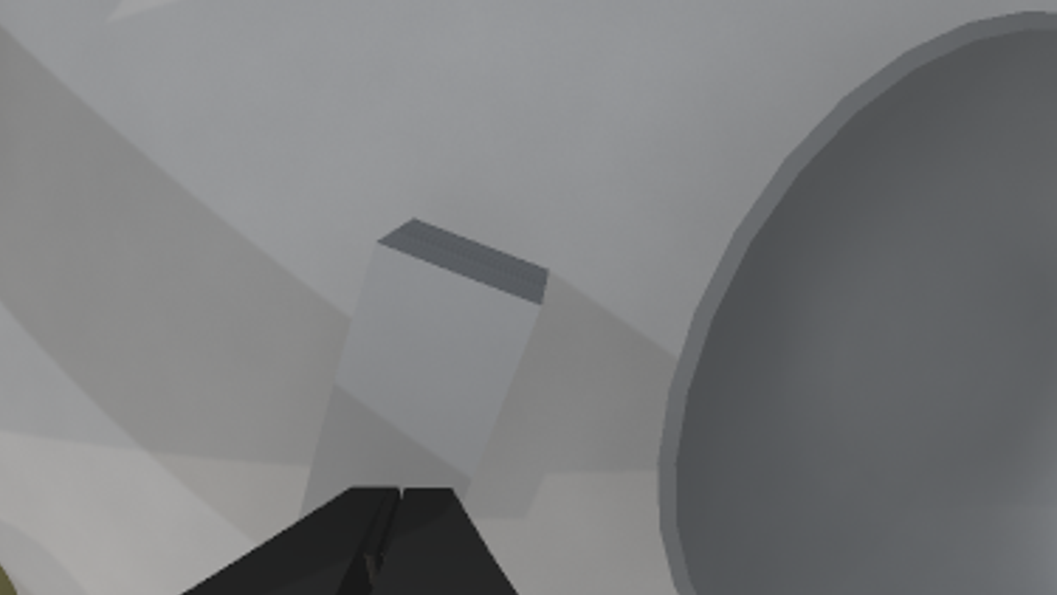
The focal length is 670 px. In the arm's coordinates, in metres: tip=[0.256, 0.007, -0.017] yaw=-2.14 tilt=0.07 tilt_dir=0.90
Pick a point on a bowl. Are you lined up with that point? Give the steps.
Bowl: at (962, 365)
Going straight down, the gripper lands at: (409, 489)
Gap right in the picture ≈ 0.124 m
Gap up in the picture ≈ 0.013 m
Picture right, in the arm's axes = (cos(yaw), sin(yaw)) = (cos(-2.14), sin(-2.14)) = (-0.539, -0.842)
Picture up, in the arm's axes = (-sin(yaw), cos(yaw)) = (0.842, -0.539)
Move = gap right × picture right + gap up × picture up = 0.124 × (-0.539, -0.842) + 0.013 × (0.842, -0.539) = (-0.056, -0.111) m
Goal = tip + move = (0.256, 0.007) + (-0.056, -0.111) = (0.200, -0.104) m
Length of the move = √((-0.056)² + (-0.111)²) = 0.124 m
Lined up (within 0.02 m)? 0.124 ≥ 0.02, so no
